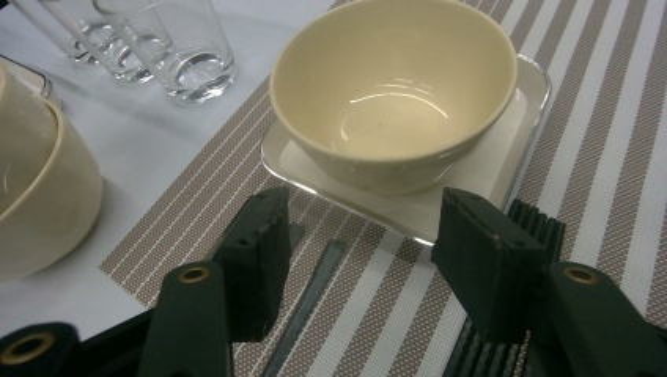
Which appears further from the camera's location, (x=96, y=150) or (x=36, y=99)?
(x=96, y=150)

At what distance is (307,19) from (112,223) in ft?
0.789

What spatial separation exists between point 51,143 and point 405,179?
0.626ft

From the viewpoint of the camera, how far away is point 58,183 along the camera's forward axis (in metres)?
0.187

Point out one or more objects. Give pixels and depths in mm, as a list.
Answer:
- bowl [394, 95]: 230 mm
- spoon handle [310, 299]: 186 mm

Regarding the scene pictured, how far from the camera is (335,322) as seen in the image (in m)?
0.178

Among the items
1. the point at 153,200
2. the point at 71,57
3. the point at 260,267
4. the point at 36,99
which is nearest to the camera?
the point at 260,267

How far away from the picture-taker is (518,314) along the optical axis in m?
0.073

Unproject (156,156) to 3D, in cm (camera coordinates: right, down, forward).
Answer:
(-13.6, -2.5, 26.1)

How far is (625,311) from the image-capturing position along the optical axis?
57mm

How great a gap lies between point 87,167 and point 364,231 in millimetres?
177

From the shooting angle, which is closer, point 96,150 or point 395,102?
point 395,102

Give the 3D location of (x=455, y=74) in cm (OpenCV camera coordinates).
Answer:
(7.4, -6.9, 20.5)

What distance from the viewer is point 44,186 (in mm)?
179

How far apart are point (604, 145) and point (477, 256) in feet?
0.613

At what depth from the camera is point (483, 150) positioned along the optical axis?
21.5 cm

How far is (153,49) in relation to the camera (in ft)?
0.779

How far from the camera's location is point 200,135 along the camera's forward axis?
0.265 m
